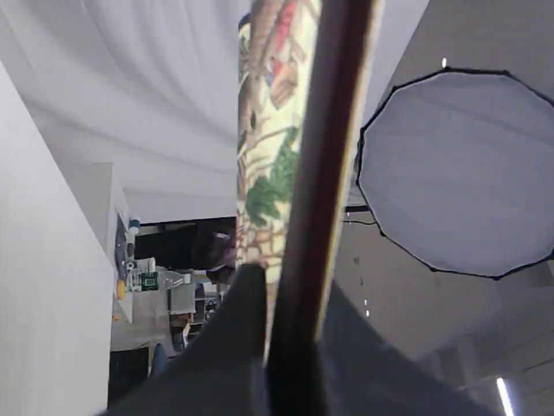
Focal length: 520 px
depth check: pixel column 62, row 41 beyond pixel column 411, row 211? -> nope
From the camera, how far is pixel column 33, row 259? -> Maybe 0.43 m.
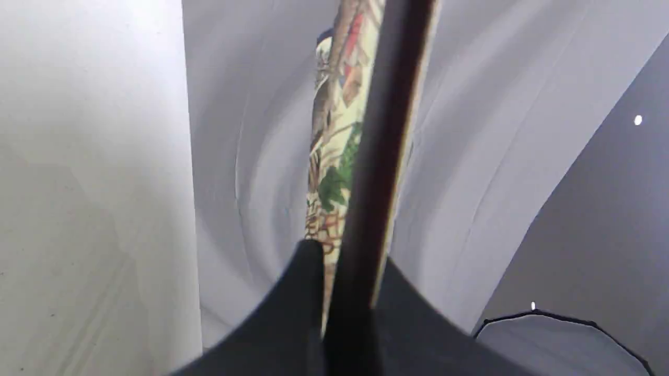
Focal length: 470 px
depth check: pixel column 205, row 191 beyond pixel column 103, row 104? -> yep
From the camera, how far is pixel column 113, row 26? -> Maybe 0.23 m.
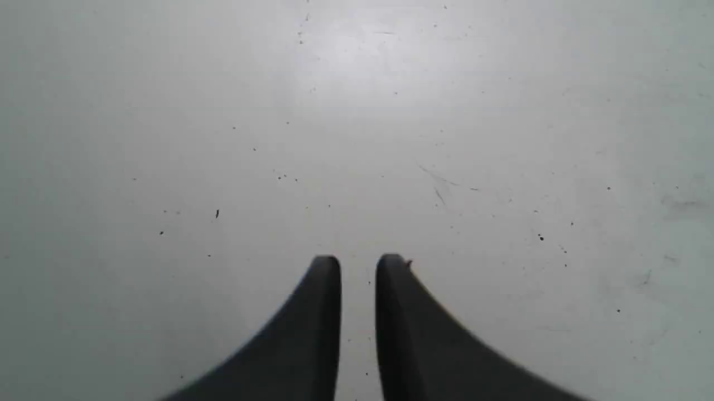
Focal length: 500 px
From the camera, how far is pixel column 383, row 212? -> Maybe 0.25 m.
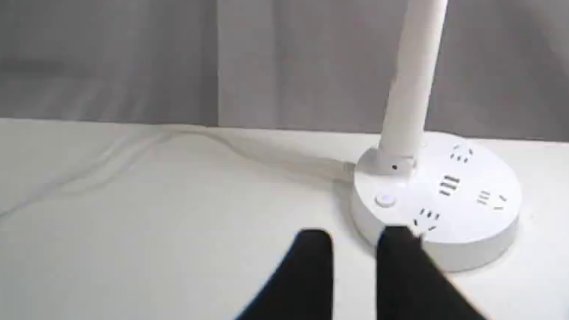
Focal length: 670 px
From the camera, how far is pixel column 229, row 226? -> Maybe 0.56 m.
